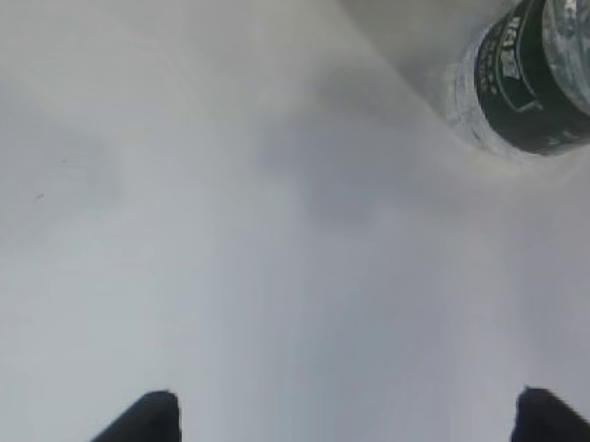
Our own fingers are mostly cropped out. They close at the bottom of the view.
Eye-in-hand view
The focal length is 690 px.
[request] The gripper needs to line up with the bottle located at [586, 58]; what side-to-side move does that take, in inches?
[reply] 2.7 in right
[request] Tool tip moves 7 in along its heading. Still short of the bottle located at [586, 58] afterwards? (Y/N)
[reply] N
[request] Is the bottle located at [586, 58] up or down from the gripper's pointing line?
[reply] up
